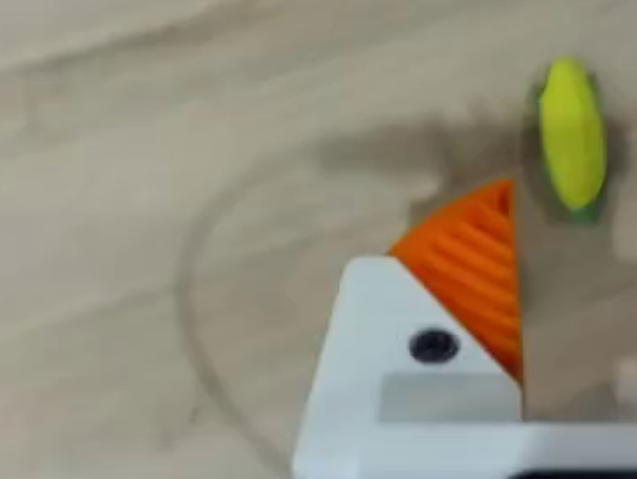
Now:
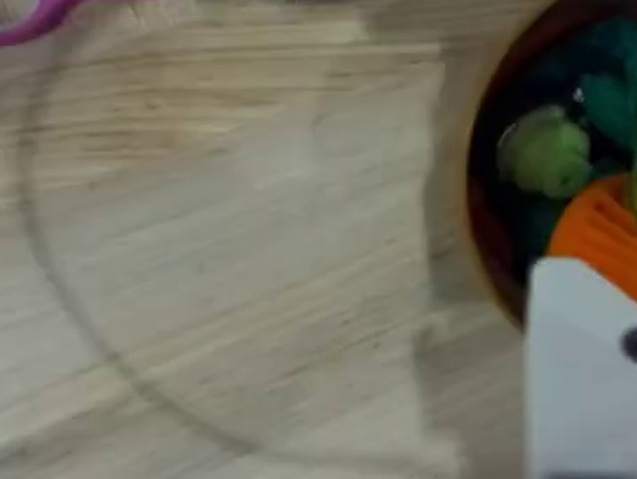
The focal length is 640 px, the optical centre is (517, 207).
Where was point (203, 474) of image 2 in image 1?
[333, 85]
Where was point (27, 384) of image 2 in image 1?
[216, 9]
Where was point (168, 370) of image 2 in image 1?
[312, 7]
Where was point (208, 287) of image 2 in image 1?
out of view
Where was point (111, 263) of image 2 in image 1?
out of view
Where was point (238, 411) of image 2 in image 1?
[360, 40]
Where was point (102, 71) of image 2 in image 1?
out of view
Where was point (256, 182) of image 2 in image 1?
out of view
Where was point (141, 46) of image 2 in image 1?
out of view
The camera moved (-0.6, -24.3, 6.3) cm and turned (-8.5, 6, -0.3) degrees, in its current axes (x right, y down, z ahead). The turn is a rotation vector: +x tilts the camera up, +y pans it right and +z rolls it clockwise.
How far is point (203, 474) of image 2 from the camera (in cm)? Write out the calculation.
Match in image 1: (333, 85)
Lens distortion: small
Without the rotation = (333, 85) rotated by (8.5, -6, 0.3) degrees = (249, -25)
Parallax in y = -25 − 474 = -499 px
Pixels from centre = -25 − 207 = -232 px
Depth = (focal length × move down − pixels from centre × move ahead) / parallax = (640 × (-24.3) − (-232) × 6.3) / (-499) = (-15552 − (-1461.6)) / (-499) = -14090.4 / (-499) = 28.2 cm
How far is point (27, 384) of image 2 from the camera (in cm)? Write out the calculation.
Match in image 1: (216, 9)
Lens distortion: small
Without the rotation = (216, 9) rotated by (8.5, -6, 0.3) degrees = (108, -119)
Parallax in y = -119 − 384 = -503 px
Pixels from centre = -119 − 207 = -326 px
Depth = (focal length × move down − pixels from centre × move ahead) / parallax = (640 × (-24.3) − (-326) × 6.3) / (-503) = (-15552 − (-2053.8)) / (-503) = -13498.2 / (-503) = 26.8 cm
